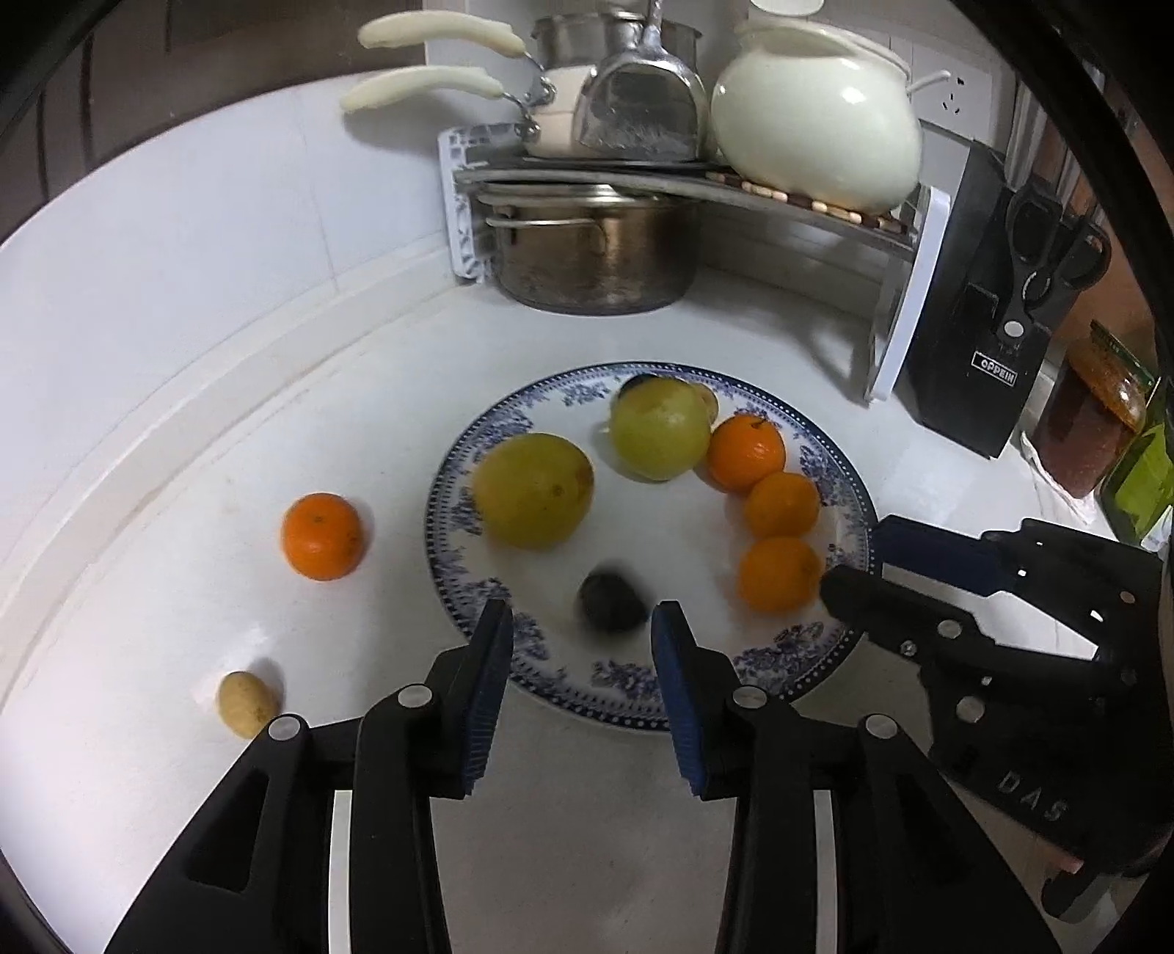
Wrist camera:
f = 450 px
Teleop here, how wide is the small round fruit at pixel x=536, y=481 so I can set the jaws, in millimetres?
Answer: I'd put it at 48mm.
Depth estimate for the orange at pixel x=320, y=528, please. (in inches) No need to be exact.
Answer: 7in or so.
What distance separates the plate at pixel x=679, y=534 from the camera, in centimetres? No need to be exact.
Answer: Somewhere near 20cm.
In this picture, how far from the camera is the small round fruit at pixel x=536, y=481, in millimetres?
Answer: It's roughly 167mm from the lens.
